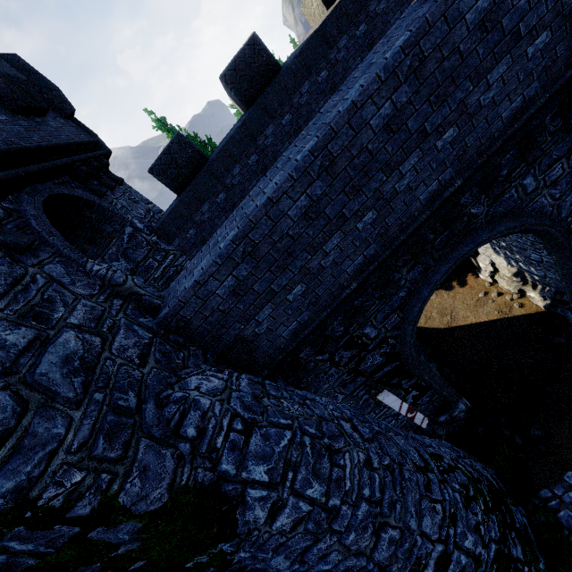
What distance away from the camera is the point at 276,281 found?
17.6 ft

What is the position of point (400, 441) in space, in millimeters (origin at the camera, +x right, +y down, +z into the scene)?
(2562, 3459, 6379)

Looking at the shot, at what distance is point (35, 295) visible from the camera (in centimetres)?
374

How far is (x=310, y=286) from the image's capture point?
18.4 feet

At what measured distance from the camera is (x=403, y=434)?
708 cm

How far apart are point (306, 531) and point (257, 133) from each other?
323 inches

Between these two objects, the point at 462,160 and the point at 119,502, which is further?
the point at 462,160

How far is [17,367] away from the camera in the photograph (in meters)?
2.93

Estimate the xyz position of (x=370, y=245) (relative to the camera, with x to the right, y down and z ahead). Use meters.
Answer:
(1.63, -0.79, 5.53)

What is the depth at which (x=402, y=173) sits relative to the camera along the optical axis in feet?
16.5

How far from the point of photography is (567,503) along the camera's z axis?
25.6ft

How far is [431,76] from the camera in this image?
14.4 feet

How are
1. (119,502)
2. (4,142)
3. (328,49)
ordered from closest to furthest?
(119,502) → (4,142) → (328,49)

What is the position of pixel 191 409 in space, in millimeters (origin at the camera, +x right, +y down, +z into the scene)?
(-1276, 1675, 3869)

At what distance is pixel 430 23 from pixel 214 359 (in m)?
6.41

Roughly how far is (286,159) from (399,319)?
4906 mm

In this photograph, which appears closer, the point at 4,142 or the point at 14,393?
the point at 14,393

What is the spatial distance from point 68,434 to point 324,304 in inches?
174

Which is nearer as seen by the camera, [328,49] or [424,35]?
[424,35]

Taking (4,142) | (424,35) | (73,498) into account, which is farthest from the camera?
(4,142)

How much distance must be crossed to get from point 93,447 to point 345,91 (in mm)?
5847

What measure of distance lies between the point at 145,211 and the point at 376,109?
752cm

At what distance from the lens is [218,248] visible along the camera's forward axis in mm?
4828
